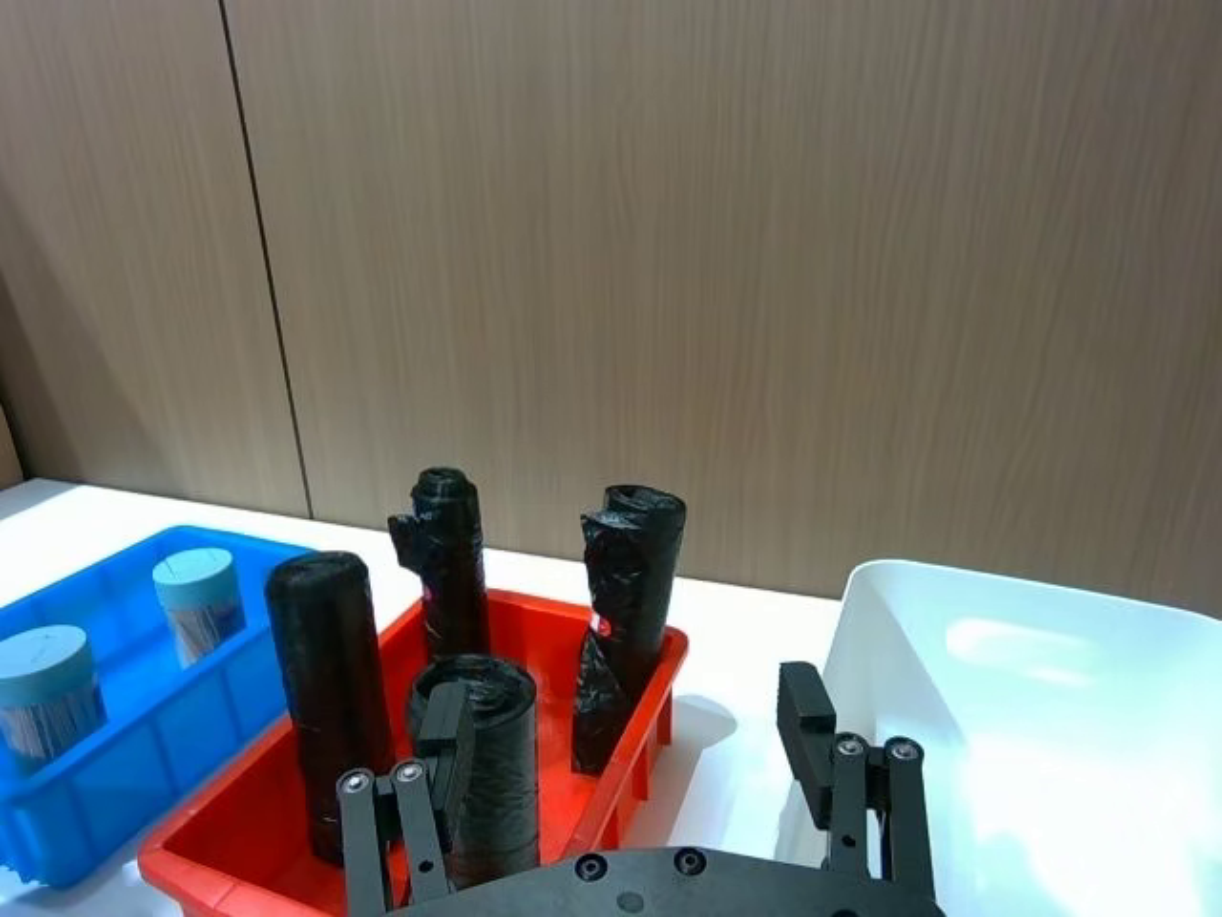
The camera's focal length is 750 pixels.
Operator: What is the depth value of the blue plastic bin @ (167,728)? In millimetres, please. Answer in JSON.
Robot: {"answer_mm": 406}
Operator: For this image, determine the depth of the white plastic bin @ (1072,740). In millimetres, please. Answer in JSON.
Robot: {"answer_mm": 426}
